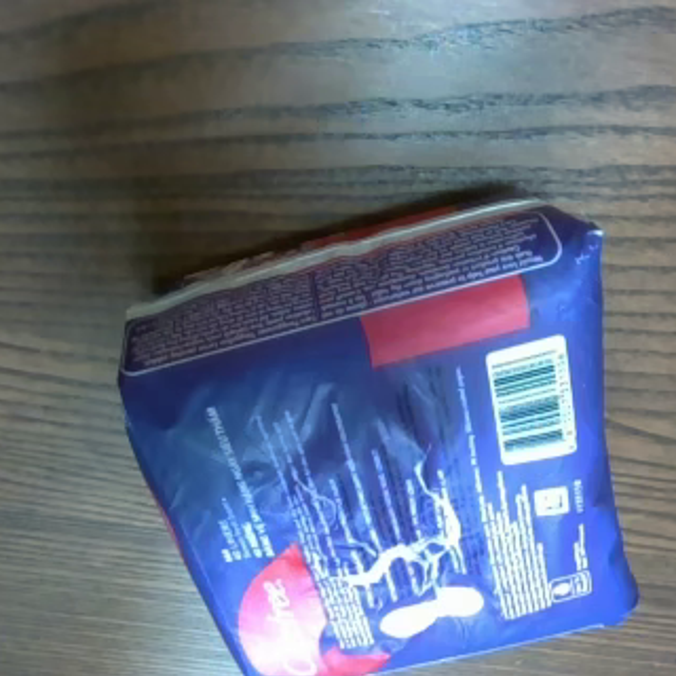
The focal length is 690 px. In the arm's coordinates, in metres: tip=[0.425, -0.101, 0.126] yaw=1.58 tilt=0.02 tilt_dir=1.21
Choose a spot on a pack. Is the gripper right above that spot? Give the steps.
Pack: at (360, 377)
Spot straight below the gripper: (302, 385)
Error right in the image ≈ 0.014 m
Error up in the image ≈ 0.002 m
Image right, in the arm's axes = (cos(yaw), sin(yaw)) = (cos(1.58), sin(1.58)) = (-0.009, 1.000)
Image up, in the arm's axes = (-sin(yaw), cos(yaw)) = (-1.000, -0.009)
Move = error right * image right + error up * image up = 0.014 * (-0.009, 1.000) + 0.002 * (-1.000, -0.009) = (-0.002, 0.014) m
Goal = tip + move = (0.425, -0.101) + (-0.002, 0.014) = (0.423, -0.087) m
Length of the move = sqrt((-0.002)^2 + 0.014^2) = 0.014 m
Lined up (within 0.02 m)? 0.014 < 0.02, so yes
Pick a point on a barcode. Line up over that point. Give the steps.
Barcode: at (529, 368)
Spot straight below the gripper: (302, 385)
Error right in the image ≈ 0.053 m
Error up in the image ≈ 0.005 m
Image right, in the arm's axes = (cos(yaw), sin(yaw)) = (cos(1.58), sin(1.58)) = (-0.009, 1.000)
Image up, in the arm's axes = (-sin(yaw), cos(yaw)) = (-1.000, -0.009)
Move = error right * image right + error up * image up = 0.053 * (-0.009, 1.000) + 0.005 * (-1.000, -0.009) = (-0.005, 0.053) m
Goal = tip + move = (0.425, -0.101) + (-0.005, 0.053) = (0.420, -0.048) m
Length of the move = sqrt((-0.005)^2 + 0.053^2) = 0.053 m
Already lined up (within 0.02 m)? 0.053 >= 0.02, so no
